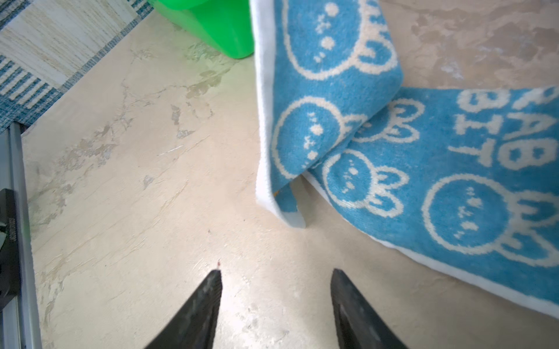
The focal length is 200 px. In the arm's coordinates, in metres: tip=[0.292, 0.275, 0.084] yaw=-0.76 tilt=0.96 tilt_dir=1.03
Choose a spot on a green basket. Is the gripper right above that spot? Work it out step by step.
Green basket: pixel (216, 19)
Where the gripper would land: (300, 281)
Gap right in the picture ≈ -0.064 m
Gap up in the picture ≈ 0.237 m
Picture right, in the arm's axes = (cos(yaw), sin(yaw)) = (cos(-0.76), sin(-0.76)) = (0.725, -0.689)
Picture up, in the arm's axes = (-sin(yaw), cos(yaw)) = (0.689, 0.725)
Move = gap right · picture right + gap up · picture up = -0.064 · (0.725, -0.689) + 0.237 · (0.689, 0.725) = (0.117, 0.216) m
New position = tip + move = (0.292, 0.275) + (0.117, 0.216) = (0.409, 0.491) m
Distance to move = √(0.117² + 0.216²) = 0.246 m
Lined up (within 0.02 m)? 0.246 ≥ 0.02, so no
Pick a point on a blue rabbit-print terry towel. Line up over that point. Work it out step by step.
Blue rabbit-print terry towel: pixel (433, 166)
Where the gripper would land: (300, 281)
Gap right in the picture ≈ 0.105 m
Gap up in the picture ≈ 0.068 m
Picture right, in the arm's axes = (cos(yaw), sin(yaw)) = (cos(-0.76), sin(-0.76)) = (0.725, -0.689)
Picture up, in the arm's axes = (-sin(yaw), cos(yaw)) = (0.689, 0.725)
Move = gap right · picture right + gap up · picture up = 0.105 · (0.725, -0.689) + 0.068 · (0.689, 0.725) = (0.123, -0.023) m
New position = tip + move = (0.292, 0.275) + (0.123, -0.023) = (0.415, 0.252) m
Distance to move = √(0.123² + (-0.023)²) = 0.125 m
Lined up before moving (within 0.02 m)? 0.125 ≥ 0.02, so no
